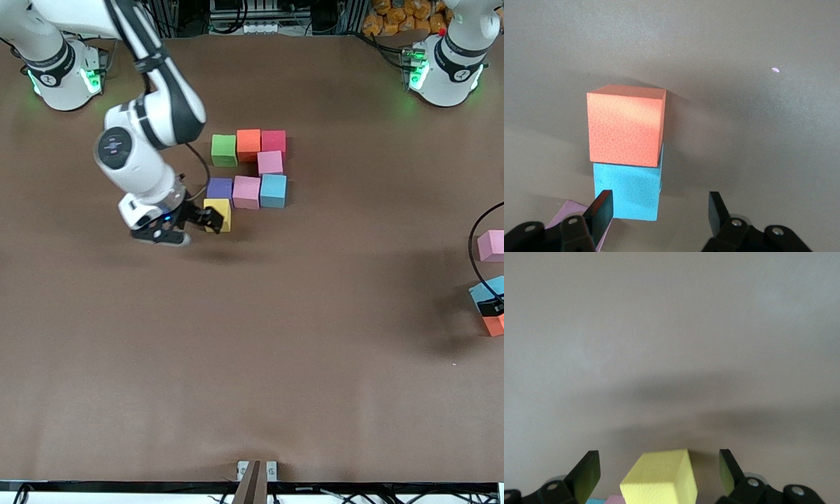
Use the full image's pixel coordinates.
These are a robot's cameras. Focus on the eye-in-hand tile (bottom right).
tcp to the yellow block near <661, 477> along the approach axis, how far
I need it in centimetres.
1.9

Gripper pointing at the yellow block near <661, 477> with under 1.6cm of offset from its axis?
no

